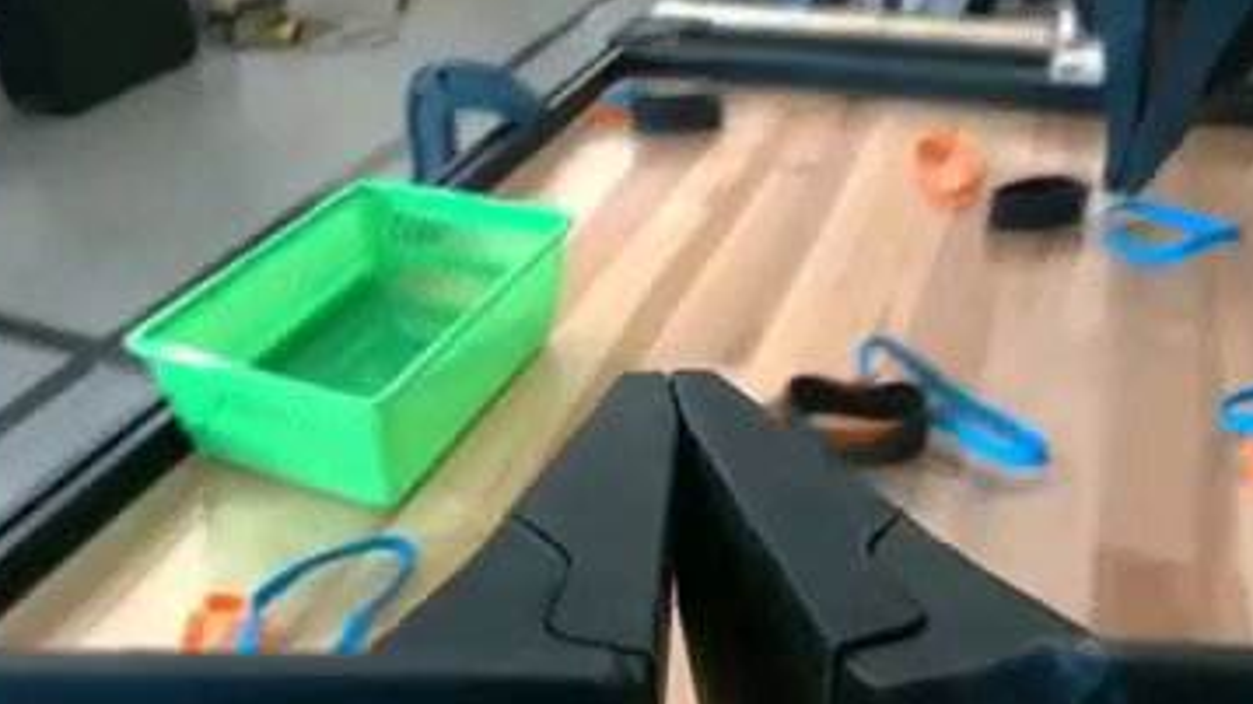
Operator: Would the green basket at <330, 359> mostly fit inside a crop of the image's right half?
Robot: No.
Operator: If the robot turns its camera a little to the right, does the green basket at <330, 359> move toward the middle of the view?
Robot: No.
